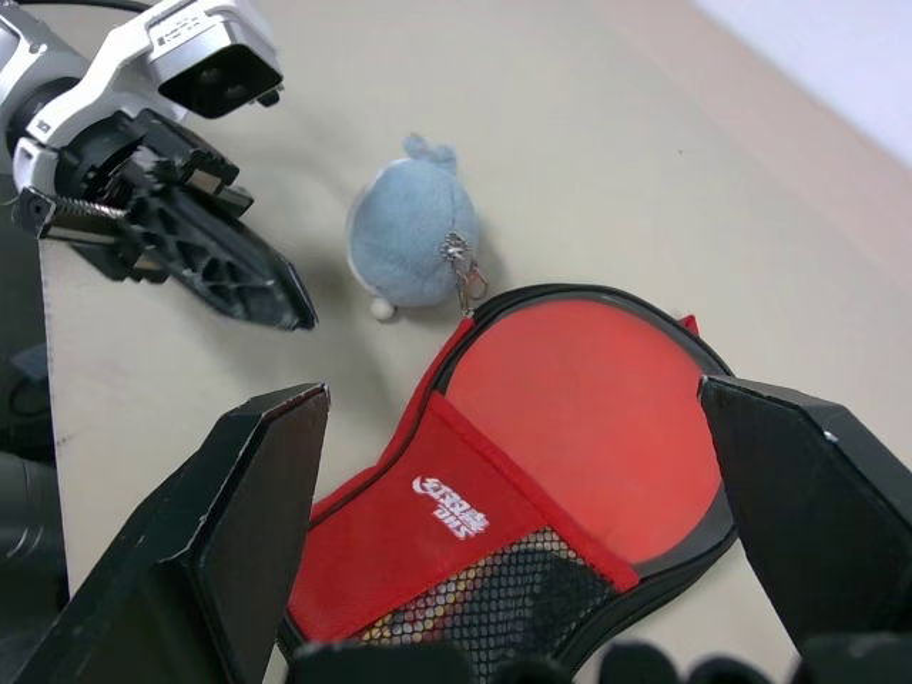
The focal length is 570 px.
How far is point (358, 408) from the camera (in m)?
0.282
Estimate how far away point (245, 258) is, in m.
0.208
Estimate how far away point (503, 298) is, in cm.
32.8
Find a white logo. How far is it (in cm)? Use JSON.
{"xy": [463, 520], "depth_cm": 24.0}
